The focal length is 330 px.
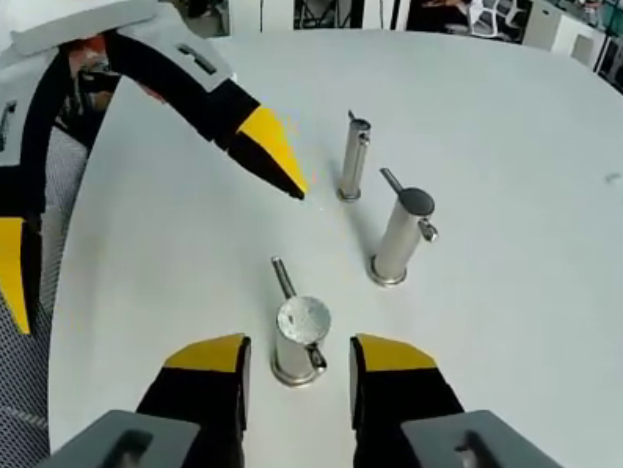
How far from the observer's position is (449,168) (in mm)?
278

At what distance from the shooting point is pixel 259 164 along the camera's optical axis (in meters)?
0.162

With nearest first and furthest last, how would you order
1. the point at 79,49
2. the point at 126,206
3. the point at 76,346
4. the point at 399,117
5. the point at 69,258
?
the point at 79,49 → the point at 76,346 → the point at 69,258 → the point at 126,206 → the point at 399,117

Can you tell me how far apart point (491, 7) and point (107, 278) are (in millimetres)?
2696

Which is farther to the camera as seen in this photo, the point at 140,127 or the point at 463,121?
the point at 463,121

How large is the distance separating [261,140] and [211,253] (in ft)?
0.293

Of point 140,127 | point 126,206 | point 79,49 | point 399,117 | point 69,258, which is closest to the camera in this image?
point 79,49

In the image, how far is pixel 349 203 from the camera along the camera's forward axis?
24.3 centimetres

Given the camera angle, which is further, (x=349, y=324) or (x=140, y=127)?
(x=140, y=127)

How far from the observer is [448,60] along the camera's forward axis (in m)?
0.459

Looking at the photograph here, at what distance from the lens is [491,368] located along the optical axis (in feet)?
0.551

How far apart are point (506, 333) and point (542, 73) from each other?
0.622 m

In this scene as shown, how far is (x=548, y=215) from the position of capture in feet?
0.818

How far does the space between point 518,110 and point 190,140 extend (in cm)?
41.9

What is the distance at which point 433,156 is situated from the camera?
28.8 centimetres

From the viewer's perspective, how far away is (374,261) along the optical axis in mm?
203

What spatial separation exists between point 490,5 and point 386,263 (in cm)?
259.9

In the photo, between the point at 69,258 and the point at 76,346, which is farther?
the point at 69,258

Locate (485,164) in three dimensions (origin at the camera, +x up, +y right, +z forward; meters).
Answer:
(0.062, 0.171, 0.287)

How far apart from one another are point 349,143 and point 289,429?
17.4 centimetres

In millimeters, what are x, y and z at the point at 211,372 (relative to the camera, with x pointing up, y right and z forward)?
(-41, -28, 87)

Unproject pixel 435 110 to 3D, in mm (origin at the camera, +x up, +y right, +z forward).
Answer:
(136, 145, 343)

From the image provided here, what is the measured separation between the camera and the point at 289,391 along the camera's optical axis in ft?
0.521
